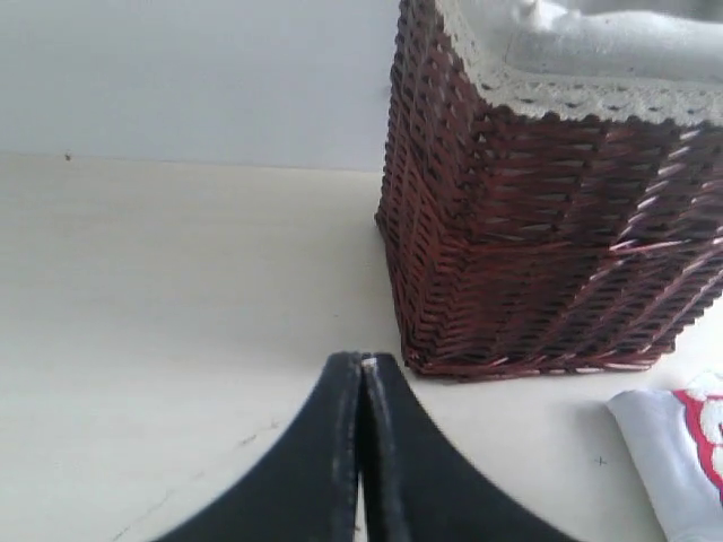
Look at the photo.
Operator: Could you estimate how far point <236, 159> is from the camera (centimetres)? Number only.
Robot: 70.8
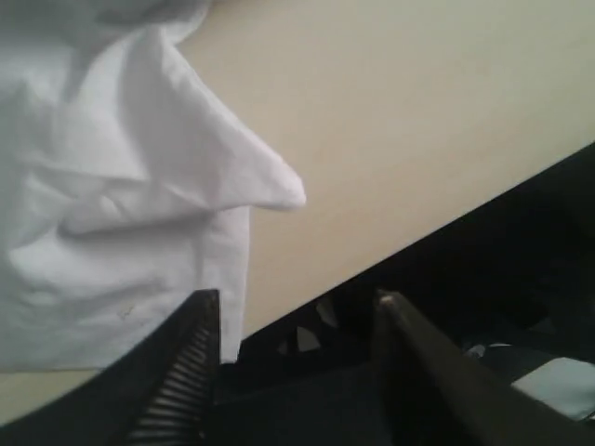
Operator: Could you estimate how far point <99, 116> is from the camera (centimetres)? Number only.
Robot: 18.3
